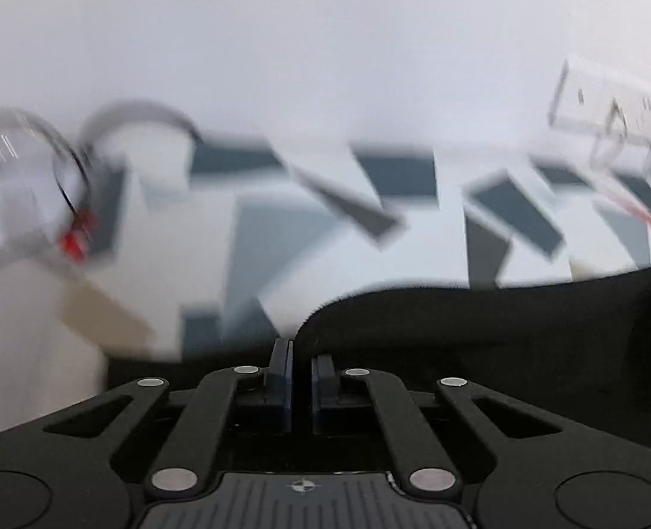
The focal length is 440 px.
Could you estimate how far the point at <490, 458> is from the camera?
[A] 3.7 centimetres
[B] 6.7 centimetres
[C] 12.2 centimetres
B
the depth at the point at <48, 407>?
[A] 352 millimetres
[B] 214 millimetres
B
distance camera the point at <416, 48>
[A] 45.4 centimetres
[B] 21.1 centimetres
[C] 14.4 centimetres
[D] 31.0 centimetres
A
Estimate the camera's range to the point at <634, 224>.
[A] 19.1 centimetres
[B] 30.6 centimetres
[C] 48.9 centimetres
C
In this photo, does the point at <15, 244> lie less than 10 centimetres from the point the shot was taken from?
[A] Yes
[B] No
B
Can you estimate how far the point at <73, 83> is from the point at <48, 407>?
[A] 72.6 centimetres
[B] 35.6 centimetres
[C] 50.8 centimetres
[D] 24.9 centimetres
B
